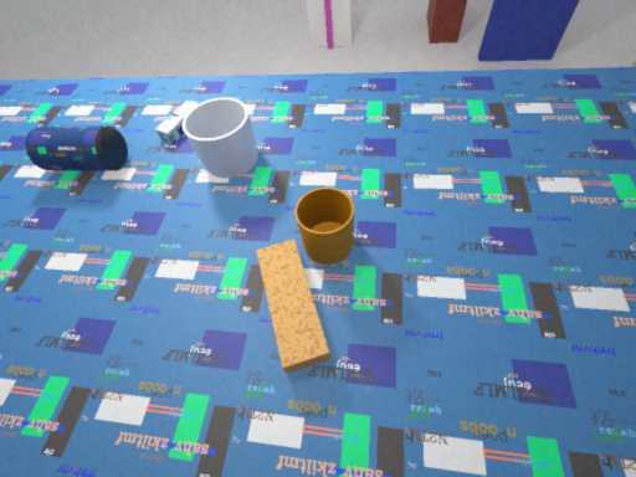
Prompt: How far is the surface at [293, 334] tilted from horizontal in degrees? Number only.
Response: 0

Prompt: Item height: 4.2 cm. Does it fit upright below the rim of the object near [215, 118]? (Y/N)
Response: Y.

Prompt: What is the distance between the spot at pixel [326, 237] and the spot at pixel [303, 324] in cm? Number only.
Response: 9.1

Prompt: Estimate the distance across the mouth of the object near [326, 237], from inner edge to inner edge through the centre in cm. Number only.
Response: 6.0

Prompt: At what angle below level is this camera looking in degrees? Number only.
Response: 56

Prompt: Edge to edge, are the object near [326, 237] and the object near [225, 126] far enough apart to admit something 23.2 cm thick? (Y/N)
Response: N.

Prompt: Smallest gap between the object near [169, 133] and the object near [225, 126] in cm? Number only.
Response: 7.0

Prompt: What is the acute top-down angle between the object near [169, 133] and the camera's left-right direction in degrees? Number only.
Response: 62

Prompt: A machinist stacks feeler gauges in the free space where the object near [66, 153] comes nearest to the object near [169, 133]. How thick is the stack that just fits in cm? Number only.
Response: 4.8

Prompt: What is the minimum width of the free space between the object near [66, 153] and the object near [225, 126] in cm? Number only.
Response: 12.6

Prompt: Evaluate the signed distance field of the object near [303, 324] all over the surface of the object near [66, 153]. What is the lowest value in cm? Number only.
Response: 28.6

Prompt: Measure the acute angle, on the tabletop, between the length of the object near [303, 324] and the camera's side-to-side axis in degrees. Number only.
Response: 74

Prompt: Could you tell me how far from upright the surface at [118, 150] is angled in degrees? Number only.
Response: 0

